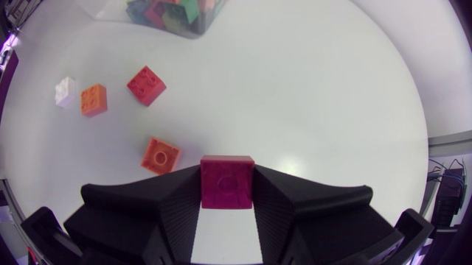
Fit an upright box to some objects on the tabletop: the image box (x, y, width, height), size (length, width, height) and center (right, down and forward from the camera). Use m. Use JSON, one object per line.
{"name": "red toy brick", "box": [128, 66, 38, 40], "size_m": [0.034, 0.030, 0.022], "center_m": [-0.096, -0.048, 0.159]}

